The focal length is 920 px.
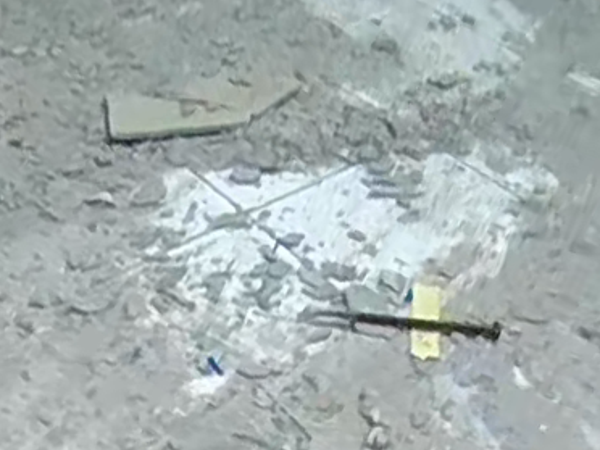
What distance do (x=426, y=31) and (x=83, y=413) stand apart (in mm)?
897

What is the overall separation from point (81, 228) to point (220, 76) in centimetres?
38.8

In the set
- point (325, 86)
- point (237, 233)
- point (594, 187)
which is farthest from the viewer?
point (325, 86)

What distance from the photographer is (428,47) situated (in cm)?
145.8

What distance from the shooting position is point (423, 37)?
4.861 feet

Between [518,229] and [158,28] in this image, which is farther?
[158,28]

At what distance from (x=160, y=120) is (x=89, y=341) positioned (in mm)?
423

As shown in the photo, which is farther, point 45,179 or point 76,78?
point 76,78

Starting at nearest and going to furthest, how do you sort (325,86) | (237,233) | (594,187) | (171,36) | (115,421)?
(115,421) → (237,233) → (594,187) → (325,86) → (171,36)

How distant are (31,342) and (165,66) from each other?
59.1cm

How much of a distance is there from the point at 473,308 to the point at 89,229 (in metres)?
0.456

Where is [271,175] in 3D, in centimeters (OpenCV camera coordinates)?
(-3.6, -6.4, 117.7)

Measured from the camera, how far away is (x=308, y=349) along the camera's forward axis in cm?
94.6

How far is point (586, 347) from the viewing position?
962 millimetres

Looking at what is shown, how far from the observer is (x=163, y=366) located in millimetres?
924

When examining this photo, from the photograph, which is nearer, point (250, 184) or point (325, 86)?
point (250, 184)

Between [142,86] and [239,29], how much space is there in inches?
8.70

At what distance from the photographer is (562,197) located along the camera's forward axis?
1.147m

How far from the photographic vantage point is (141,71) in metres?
1.397

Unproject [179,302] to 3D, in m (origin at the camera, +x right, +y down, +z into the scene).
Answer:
(-0.131, 0.085, 1.001)

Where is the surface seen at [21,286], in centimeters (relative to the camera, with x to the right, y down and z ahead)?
(-30.9, 6.8, 100.7)

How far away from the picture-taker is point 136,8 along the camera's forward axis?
1.589m

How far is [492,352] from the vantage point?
950mm
